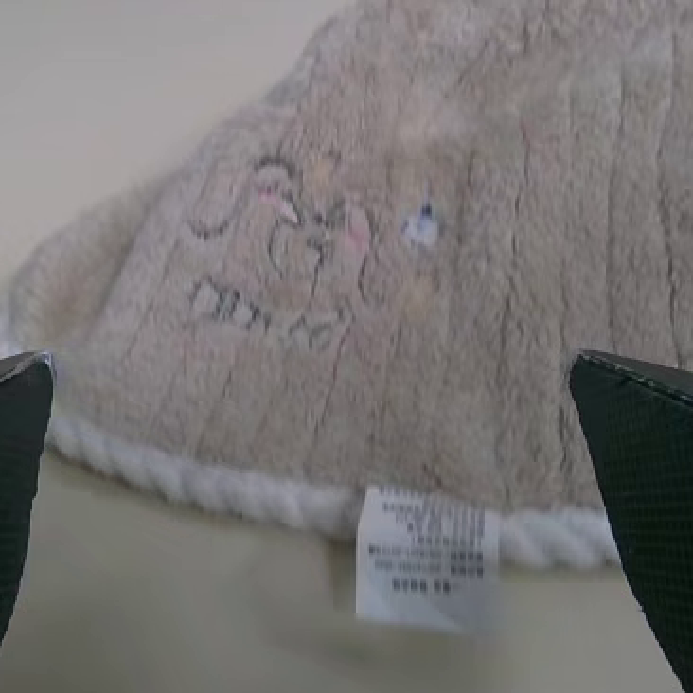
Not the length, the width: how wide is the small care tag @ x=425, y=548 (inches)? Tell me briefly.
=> Around 0.9 inches across.
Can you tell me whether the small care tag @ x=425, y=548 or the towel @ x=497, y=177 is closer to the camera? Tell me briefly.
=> the small care tag
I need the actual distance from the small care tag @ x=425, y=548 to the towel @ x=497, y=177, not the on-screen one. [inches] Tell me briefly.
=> Looks like 4.0 inches.
